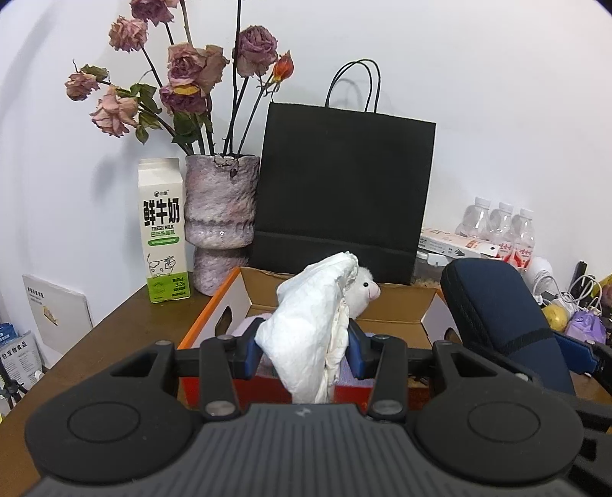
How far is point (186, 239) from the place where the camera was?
0.44 metres

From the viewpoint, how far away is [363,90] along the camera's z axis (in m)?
0.46

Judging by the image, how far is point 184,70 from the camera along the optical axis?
0.28m

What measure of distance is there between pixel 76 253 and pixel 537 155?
119.5 cm

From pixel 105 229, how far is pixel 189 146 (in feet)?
1.25

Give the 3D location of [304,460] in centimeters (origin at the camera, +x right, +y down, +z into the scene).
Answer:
(0.0, 3.9, 4.3)

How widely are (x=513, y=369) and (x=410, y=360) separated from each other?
0.06 meters

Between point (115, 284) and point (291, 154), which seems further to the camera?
point (115, 284)

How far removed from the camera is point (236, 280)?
1.360 feet

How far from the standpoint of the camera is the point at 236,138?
49.8cm

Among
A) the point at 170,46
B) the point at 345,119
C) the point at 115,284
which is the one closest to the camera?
the point at 170,46

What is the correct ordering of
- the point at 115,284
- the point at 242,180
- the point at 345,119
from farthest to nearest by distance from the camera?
the point at 115,284 → the point at 242,180 → the point at 345,119

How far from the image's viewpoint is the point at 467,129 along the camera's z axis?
45.4cm

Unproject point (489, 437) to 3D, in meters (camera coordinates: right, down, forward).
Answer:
(0.039, 0.038, 0.041)

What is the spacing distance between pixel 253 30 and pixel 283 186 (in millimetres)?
234

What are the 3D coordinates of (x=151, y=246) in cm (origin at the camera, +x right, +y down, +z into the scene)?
(-24.1, -1.3, 40.4)

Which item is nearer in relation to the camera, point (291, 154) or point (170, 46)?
point (170, 46)

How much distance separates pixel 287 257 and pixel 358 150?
0.20 meters

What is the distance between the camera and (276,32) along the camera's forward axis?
42.6 centimetres

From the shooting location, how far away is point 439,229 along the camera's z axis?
1.724 ft

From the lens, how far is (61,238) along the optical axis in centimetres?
61.4

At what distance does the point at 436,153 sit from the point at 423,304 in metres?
0.28

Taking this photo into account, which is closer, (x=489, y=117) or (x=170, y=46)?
(x=170, y=46)
